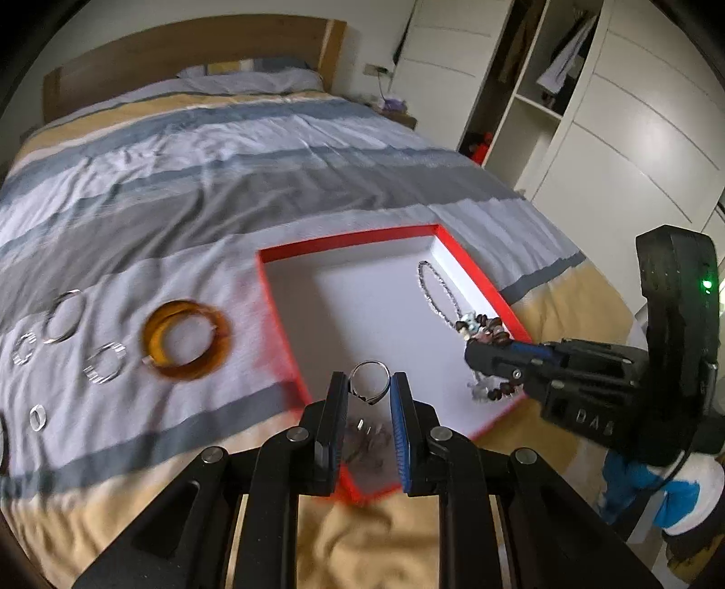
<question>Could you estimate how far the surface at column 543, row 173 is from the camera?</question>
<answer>100.4 centimeters or so.</answer>
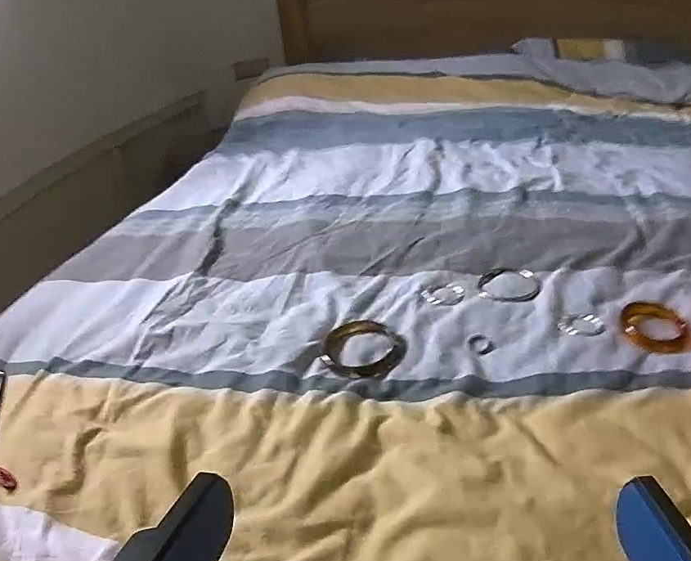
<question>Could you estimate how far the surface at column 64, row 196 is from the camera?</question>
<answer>144.9 centimeters or so.</answer>
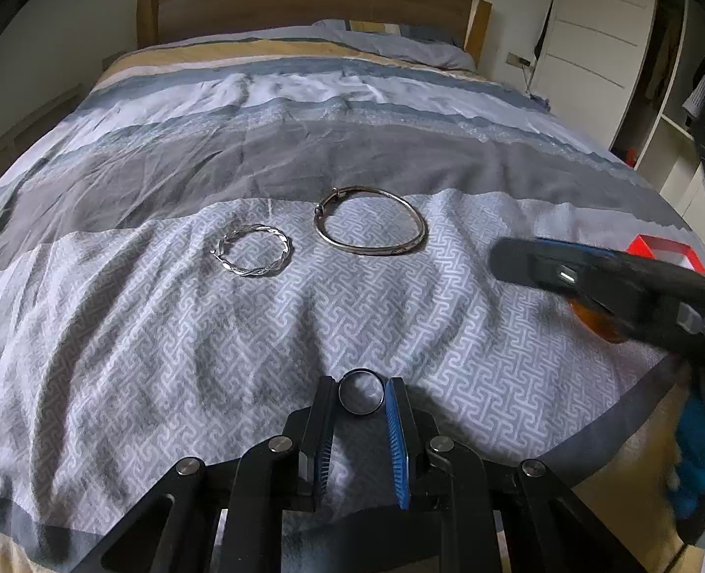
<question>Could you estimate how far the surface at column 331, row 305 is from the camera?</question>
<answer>13.5 centimeters or so.</answer>
